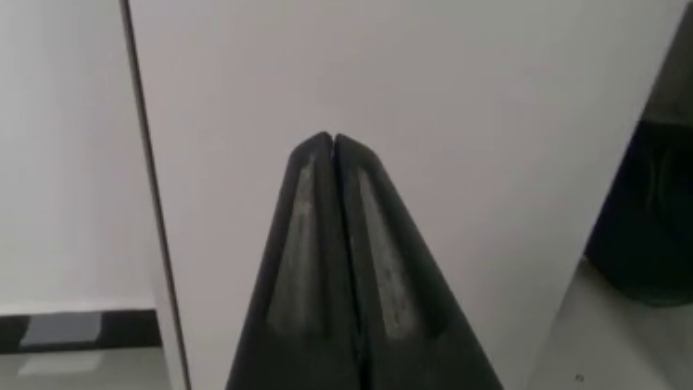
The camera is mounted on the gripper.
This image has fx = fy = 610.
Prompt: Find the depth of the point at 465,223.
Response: 39.2 cm.

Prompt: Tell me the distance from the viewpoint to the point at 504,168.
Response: 36.7 cm.

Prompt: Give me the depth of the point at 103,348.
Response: 78.4 cm.

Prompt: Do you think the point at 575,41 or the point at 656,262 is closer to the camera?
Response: The point at 575,41.

